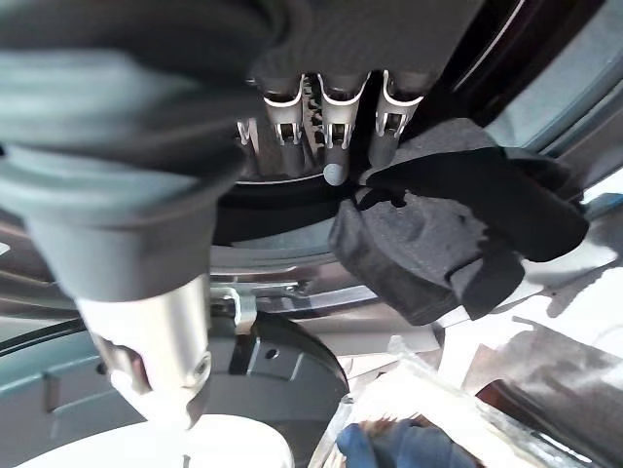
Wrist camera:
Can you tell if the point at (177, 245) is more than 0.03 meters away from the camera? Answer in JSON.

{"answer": true}

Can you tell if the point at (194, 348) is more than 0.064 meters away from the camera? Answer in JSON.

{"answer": true}

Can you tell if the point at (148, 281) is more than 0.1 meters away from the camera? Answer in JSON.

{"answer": false}

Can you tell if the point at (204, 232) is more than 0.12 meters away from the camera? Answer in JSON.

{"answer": false}

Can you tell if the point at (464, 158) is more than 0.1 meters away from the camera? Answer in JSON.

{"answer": true}

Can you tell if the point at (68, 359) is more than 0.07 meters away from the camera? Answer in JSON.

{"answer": true}

